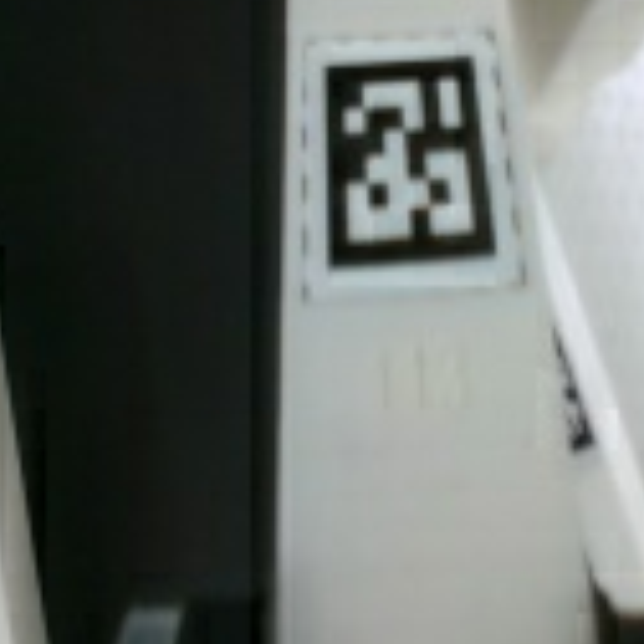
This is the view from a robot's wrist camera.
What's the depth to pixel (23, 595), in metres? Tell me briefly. Relative to the camera, pixel (23, 595) sits at a depth of 0.198 metres.
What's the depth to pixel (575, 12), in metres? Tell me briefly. Relative to the camera, pixel (575, 12) sits at a depth of 0.172 metres.
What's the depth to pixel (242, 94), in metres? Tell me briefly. Relative to the camera, pixel (242, 94) sits at a depth of 0.231 metres.
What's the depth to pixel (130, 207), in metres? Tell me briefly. Relative to the camera, pixel (130, 207) sits at a depth of 0.225 metres.
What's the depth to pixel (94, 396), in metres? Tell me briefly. Relative to the camera, pixel (94, 396) sits at a depth of 0.219 metres.
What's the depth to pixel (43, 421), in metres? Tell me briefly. Relative to the camera, pixel (43, 421) sits at a depth of 0.218 metres.
